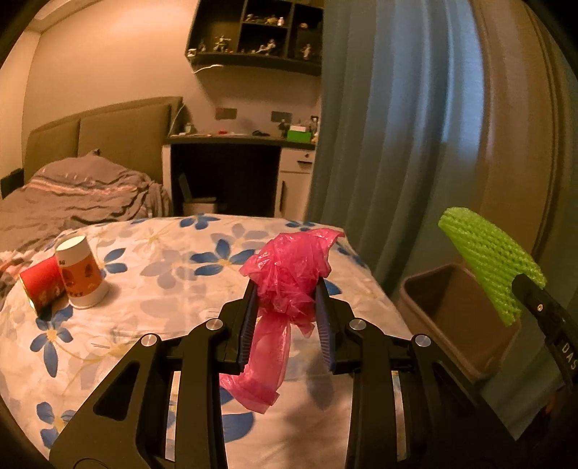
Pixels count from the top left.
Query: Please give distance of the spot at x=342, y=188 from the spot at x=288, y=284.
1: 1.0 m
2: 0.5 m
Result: 1: 1.0 m
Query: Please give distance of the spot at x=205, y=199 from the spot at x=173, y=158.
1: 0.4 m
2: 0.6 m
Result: 1: 0.4 m
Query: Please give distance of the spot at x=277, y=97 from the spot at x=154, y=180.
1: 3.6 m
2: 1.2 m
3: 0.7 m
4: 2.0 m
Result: 2: 1.2 m
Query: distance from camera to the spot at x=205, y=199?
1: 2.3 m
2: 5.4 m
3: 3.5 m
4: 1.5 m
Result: 4: 1.5 m
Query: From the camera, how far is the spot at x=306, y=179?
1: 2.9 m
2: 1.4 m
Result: 2: 1.4 m
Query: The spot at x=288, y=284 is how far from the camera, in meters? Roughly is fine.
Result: 0.1 m
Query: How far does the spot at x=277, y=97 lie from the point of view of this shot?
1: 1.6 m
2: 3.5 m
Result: 1: 1.6 m
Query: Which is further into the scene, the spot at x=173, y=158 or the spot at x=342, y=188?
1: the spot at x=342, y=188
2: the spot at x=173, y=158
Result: 2: the spot at x=173, y=158
